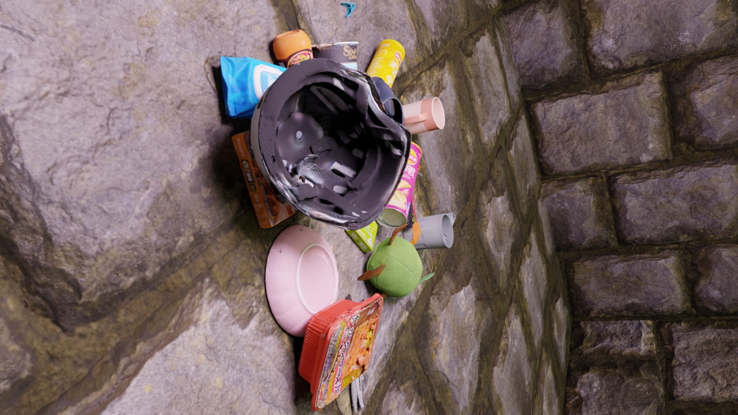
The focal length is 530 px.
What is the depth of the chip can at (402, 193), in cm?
118.3
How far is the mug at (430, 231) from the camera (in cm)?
134.0
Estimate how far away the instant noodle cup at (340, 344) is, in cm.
89.8
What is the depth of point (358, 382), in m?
1.035
